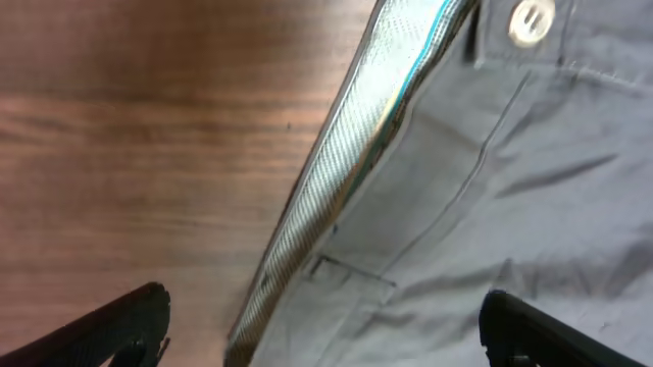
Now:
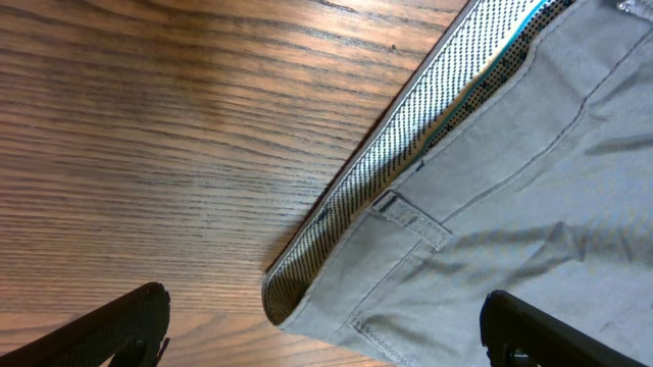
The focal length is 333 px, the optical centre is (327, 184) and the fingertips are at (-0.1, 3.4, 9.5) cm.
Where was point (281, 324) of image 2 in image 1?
out of view
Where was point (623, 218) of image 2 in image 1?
[575, 249]
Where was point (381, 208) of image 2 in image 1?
[310, 271]
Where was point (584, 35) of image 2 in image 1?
[457, 90]
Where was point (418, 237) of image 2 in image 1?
[358, 293]
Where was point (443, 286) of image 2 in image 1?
[397, 340]
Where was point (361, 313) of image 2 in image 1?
out of view
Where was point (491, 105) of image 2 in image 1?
[383, 166]
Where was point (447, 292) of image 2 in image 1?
[402, 345]
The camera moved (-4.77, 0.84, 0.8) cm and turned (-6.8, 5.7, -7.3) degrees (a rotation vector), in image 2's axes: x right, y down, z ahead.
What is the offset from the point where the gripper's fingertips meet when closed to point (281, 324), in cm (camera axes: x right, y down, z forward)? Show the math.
In image 1: out of view, so can't triangulate
Estimated depth ≈ 14.4 cm
Right of the camera = (x − centre x) × depth / focal length = (281 − 327) × 14.4 / 333 = -2.0 cm
Down from the camera = (y − centre y) × depth / focal length = (324 − 184) × 14.4 / 333 = 6.1 cm
From the fingertips = (right, down, depth) − fingertips = (-2.0, 6.1, 14.4) − (-0.1, 3.4, 9.5) = (-1.9, 2.7, 4.9) cm
Would closing now pinch that exact spot? no
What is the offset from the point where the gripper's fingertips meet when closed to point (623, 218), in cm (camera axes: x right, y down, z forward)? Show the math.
In image 1: (575, 249)
Lens distortion: small
With the camera's turn undone = (575, 249) rotated by (6.8, -5.7, 7.3) degrees = (516, 232)
Parallax in x = 516 − 623 = -107 px
Pixels from centre = 516 − 327 = 189 px
Depth = (focal length × move right − pixels from centre × move ahead) / parallax = (333 × (-4.77) − 189 × 0.8) / (-107) = (-1588.41 − 151.2) / (-107) = -1739.61 / (-107) = 16.3 cm
Right of the camera ≈ 14.7 cm
Down from the camera ≈ 1.7 cm
From the fingertips = (right, down, depth) − fingertips = (14.7, 1.7, 16.3) − (-0.1, 3.4, 9.5) = (14.8, -1.7, 6.8) cm
Would closing now pinch that exact spot? no
